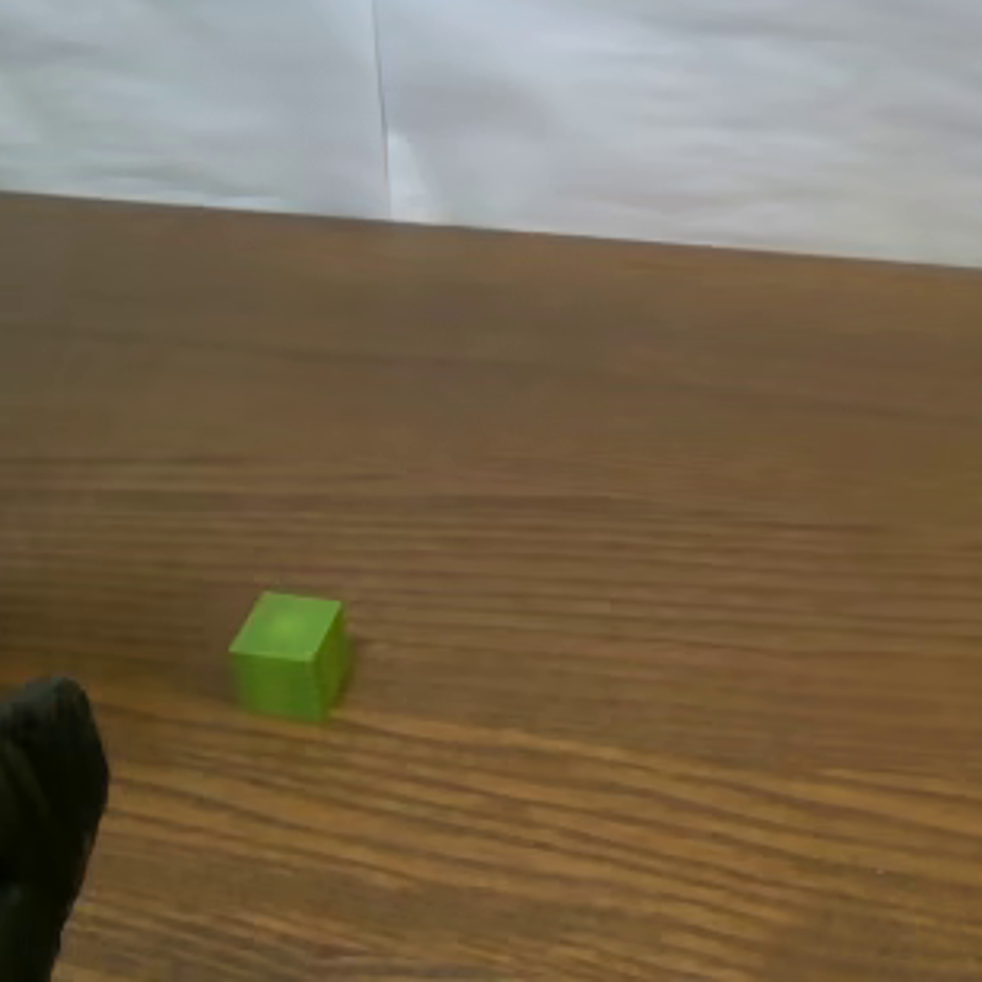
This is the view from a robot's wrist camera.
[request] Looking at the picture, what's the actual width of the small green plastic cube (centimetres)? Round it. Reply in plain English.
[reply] The small green plastic cube measures 3 cm across.
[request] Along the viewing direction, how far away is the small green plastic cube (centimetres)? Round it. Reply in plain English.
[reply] Seen from the camera, the small green plastic cube lies at a depth of 30 cm.
